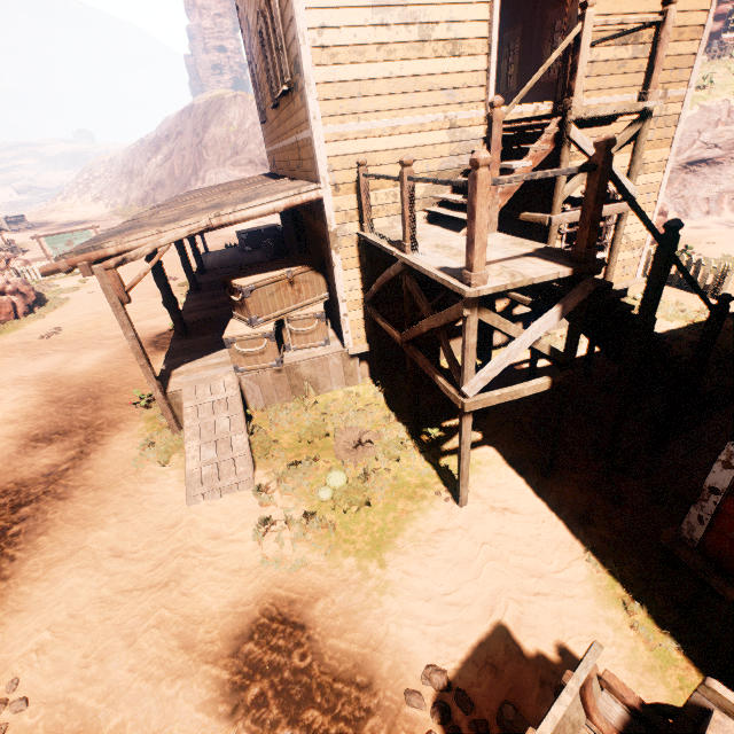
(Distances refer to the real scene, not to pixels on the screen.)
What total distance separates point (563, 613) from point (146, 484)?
657cm

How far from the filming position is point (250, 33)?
10383mm

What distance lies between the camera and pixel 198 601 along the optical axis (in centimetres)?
464

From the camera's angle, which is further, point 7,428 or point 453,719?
point 7,428

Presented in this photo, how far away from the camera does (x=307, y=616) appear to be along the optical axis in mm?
4371

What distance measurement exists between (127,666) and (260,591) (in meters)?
1.53

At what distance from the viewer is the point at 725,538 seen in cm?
328

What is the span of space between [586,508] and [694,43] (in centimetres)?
925

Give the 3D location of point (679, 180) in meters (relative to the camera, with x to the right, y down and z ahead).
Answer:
(15.69, -9.35, 18.42)

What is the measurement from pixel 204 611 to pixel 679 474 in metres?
6.89

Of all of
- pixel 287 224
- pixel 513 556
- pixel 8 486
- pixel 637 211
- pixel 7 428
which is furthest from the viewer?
pixel 287 224

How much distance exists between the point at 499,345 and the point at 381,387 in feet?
11.5

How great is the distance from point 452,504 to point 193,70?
90446 millimetres

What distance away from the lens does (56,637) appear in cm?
444

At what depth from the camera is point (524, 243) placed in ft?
16.0

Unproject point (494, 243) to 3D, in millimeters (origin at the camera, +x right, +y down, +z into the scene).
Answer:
(1757, -1694, 5043)

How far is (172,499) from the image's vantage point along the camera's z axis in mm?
6125

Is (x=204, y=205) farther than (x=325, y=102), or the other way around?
(x=204, y=205)

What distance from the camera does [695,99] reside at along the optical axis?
1906 cm

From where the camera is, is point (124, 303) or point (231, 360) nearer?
point (124, 303)

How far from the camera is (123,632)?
4.43 metres

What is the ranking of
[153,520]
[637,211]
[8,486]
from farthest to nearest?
[8,486] > [153,520] > [637,211]

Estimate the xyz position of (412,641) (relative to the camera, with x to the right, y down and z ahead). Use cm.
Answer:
(50, 301, 403)
